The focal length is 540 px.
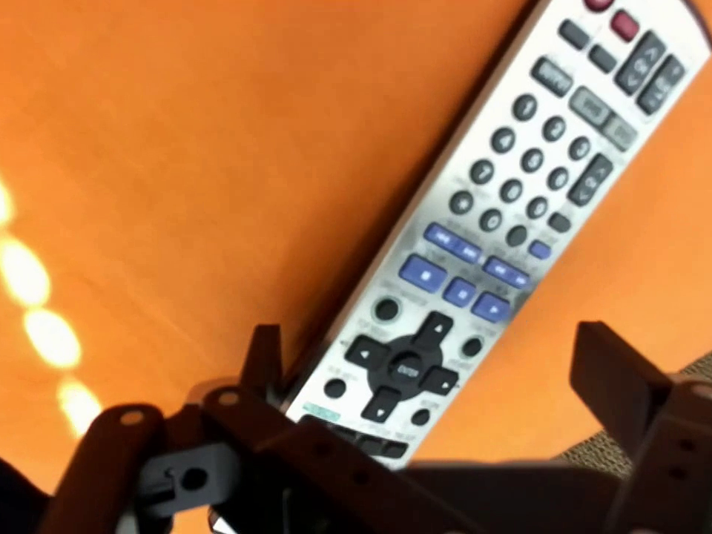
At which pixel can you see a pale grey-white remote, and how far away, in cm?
(488,223), 15.4 cm

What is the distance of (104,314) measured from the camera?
15.1 cm

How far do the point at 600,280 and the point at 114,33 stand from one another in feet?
0.533

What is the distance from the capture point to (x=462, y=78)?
14.1 centimetres

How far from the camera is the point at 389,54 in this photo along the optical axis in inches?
5.29

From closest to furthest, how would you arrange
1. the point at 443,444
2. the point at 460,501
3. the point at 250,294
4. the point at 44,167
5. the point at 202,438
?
1. the point at 460,501
2. the point at 202,438
3. the point at 44,167
4. the point at 250,294
5. the point at 443,444

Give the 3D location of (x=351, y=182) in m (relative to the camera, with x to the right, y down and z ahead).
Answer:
(-0.001, -0.023, 0.147)

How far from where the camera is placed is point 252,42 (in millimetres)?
127

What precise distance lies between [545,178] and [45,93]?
0.129m

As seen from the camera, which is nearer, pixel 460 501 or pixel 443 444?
pixel 460 501

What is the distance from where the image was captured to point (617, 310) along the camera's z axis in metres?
0.197

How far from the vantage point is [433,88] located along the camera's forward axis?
140mm

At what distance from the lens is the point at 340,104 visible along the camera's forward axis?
0.137 meters

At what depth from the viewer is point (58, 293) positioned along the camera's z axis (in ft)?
0.480

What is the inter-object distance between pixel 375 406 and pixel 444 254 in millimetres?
53

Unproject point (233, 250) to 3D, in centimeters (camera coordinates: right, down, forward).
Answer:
(-3.4, -0.5, 14.9)

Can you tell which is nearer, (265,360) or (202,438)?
(202,438)

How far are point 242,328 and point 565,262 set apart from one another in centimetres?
10.5
